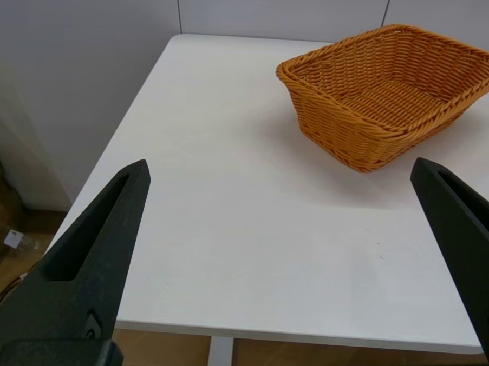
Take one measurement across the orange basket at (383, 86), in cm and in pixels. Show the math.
Physical size ≈ 27.9 cm
Edges: (300, 128), (480, 49)
Size in pixels = √((480 − 300)² + (128 − 49)²) = 197 px
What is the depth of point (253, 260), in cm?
33.5
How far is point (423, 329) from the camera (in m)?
0.296
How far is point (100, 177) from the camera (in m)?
0.400
